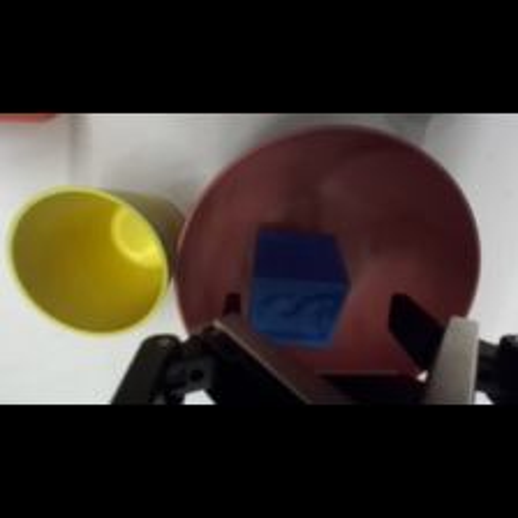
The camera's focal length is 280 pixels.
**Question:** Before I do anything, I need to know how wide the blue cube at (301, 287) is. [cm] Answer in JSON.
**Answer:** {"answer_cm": 5.1}

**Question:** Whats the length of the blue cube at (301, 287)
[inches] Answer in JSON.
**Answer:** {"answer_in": 2.8}

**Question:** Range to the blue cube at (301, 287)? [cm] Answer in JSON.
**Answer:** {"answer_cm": 15.1}

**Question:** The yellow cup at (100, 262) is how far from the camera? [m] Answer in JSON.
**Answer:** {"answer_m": 0.194}

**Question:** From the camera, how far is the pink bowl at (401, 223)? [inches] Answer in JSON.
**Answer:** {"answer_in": 7.5}

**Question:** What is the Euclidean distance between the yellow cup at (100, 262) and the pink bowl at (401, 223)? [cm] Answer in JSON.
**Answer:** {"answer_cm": 20.8}

